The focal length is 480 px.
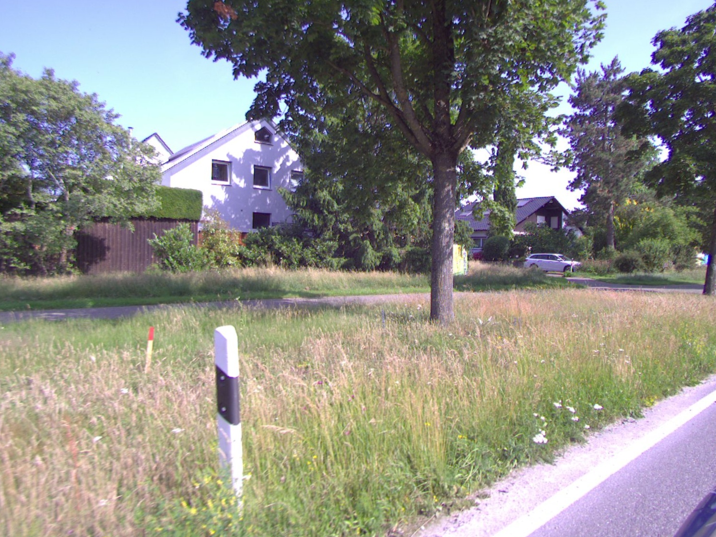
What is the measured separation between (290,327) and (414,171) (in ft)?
12.2

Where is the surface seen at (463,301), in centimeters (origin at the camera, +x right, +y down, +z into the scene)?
(221, 67, 1006)

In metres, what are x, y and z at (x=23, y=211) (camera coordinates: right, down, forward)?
(-10.90, -1.79, 15.14)

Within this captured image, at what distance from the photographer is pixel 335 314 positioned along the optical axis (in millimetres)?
8427

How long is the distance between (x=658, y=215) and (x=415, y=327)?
30403mm

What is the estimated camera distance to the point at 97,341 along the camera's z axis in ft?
20.5

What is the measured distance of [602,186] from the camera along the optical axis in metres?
36.1

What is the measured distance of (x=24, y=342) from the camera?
5.65 m

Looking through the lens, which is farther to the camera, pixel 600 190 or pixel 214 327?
pixel 600 190

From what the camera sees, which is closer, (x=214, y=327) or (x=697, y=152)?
(x=214, y=327)

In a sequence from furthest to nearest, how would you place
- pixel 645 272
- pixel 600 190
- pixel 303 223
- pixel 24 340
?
pixel 600 190 > pixel 645 272 > pixel 303 223 > pixel 24 340

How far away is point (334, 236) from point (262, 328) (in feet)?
50.2

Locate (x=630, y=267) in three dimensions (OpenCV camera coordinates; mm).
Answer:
(16148, -55, 28820)

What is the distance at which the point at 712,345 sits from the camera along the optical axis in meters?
7.43

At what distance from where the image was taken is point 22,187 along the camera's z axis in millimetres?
17511

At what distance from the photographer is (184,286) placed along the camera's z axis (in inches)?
513

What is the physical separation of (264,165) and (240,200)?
2707 millimetres

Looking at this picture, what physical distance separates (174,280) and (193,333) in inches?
292

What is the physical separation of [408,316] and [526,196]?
54.1m

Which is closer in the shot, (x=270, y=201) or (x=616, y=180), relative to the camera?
(x=270, y=201)

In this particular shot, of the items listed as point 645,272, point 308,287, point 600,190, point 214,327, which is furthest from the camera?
point 600,190

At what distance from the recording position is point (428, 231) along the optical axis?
77.6 ft

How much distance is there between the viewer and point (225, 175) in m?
28.1
